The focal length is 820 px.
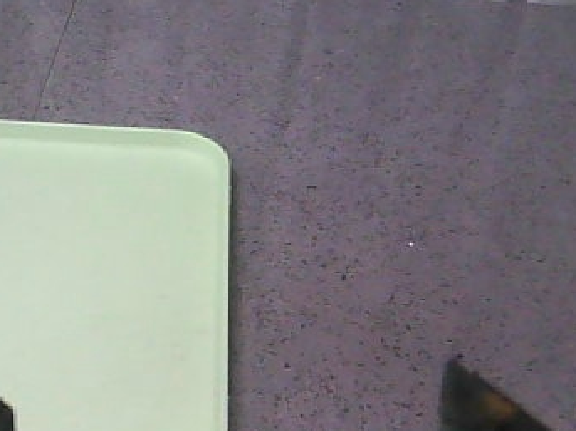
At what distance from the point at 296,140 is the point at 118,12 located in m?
0.215

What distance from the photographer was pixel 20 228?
42.8 centimetres

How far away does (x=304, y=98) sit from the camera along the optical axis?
56.8cm

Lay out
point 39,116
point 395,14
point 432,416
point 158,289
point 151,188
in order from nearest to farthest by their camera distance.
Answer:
point 432,416, point 158,289, point 151,188, point 39,116, point 395,14

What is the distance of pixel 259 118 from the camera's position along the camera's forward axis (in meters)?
0.543

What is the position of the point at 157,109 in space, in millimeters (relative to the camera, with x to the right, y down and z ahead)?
(-86, -70, 538)

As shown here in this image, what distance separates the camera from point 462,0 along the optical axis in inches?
28.06

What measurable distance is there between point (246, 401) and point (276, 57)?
12.51 inches

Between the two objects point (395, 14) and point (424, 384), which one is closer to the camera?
point (424, 384)

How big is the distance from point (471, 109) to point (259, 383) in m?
0.287

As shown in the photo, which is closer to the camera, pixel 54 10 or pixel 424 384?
pixel 424 384

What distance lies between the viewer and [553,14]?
0.706 m

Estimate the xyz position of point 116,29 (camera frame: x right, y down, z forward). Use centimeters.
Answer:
(-13.0, -14.2, 62.2)

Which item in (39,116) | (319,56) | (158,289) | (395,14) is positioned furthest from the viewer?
(395,14)

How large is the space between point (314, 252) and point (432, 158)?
124 mm

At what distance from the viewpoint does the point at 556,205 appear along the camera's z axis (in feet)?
1.631

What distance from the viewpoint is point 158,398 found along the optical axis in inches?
13.90

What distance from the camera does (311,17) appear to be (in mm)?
666

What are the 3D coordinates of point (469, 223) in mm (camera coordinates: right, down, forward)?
(100, 5, 476)

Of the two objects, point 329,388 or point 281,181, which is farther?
point 281,181

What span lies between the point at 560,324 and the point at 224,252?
16.7 cm

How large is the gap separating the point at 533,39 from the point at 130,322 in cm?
42.8

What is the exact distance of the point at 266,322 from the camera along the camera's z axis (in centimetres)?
39.8
